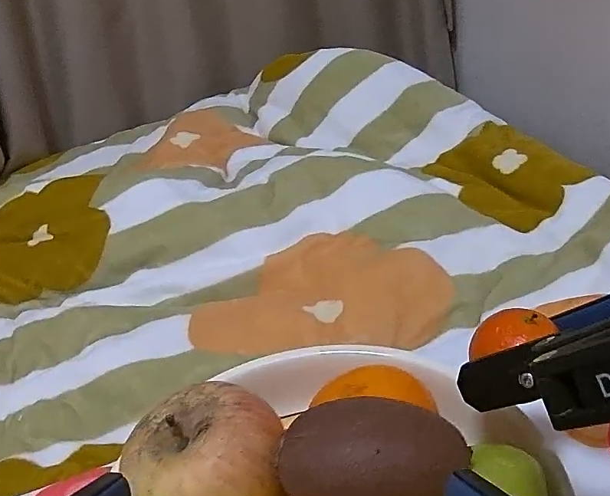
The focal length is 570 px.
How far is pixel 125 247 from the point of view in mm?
725

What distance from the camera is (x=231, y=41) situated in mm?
1200

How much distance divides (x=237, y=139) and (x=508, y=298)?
23.57 inches

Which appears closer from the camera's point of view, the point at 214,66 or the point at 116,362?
the point at 116,362

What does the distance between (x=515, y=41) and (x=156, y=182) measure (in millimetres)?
794

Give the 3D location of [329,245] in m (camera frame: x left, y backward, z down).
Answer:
(-0.030, -0.688, -0.003)

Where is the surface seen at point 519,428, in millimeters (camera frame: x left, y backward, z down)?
(-90, -216, 72)

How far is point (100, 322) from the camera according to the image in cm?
65.1

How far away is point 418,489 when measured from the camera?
0.168 m

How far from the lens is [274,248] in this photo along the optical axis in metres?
0.701

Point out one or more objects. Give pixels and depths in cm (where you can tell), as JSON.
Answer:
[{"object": "brown kiwi", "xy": [372, 459], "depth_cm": 17.2}, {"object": "mandarin", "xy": [510, 330]}, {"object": "white bowl", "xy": [449, 367]}, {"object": "reddish apple", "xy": [204, 467], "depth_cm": 19.2}]

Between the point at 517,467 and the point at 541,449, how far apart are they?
3.1 cm

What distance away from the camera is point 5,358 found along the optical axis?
2.085ft

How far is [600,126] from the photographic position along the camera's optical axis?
0.950 metres

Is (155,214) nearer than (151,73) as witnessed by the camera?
Yes

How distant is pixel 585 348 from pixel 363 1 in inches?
50.79

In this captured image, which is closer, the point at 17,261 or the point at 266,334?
the point at 266,334

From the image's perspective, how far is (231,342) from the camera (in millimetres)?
586
